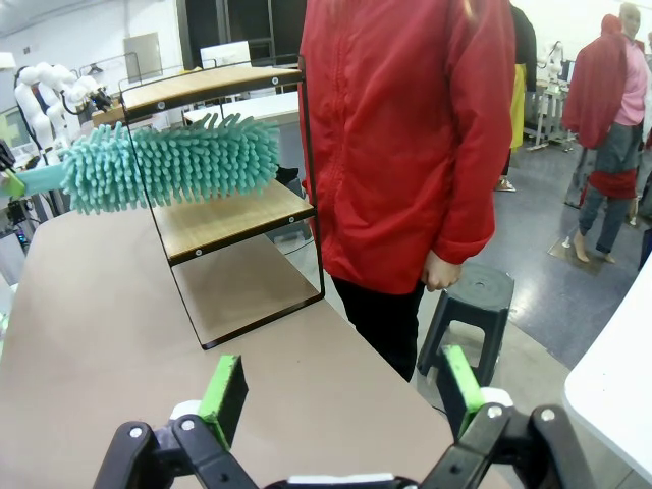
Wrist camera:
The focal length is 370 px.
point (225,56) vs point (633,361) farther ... point (225,56)
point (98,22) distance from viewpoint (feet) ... 13.8
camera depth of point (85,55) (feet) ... 14.2
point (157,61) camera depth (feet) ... 17.3
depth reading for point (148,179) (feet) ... 1.3
